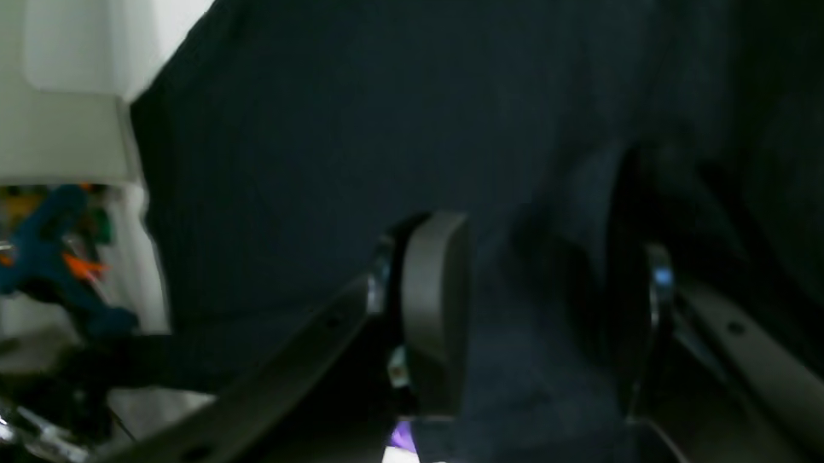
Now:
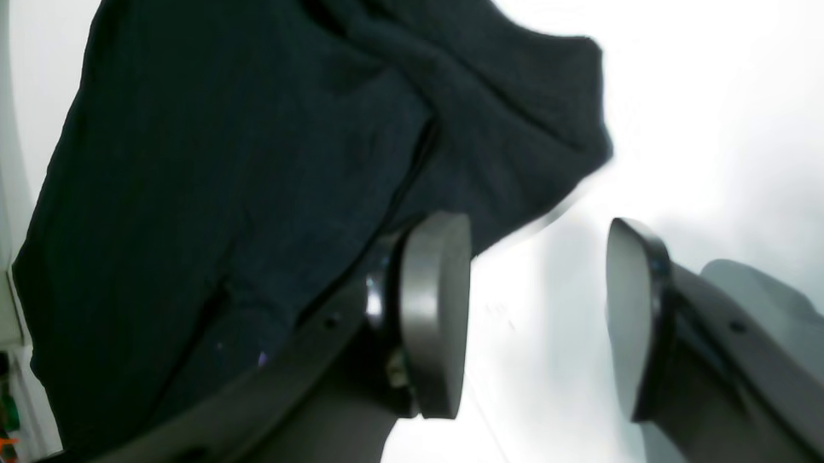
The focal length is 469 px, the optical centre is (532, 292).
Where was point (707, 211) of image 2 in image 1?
out of view
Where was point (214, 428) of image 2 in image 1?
on the gripper
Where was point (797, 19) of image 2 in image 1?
out of view
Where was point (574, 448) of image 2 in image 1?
out of view
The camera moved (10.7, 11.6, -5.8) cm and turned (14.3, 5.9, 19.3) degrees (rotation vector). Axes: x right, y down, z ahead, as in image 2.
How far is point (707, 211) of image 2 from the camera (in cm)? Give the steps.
Match in image 1: out of view, so can't triangulate
Estimated depth ≈ 15.7 cm
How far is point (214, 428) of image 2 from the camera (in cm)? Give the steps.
Match in image 1: it moves with the camera, so can't triangulate
Estimated depth ≈ 6.0 cm
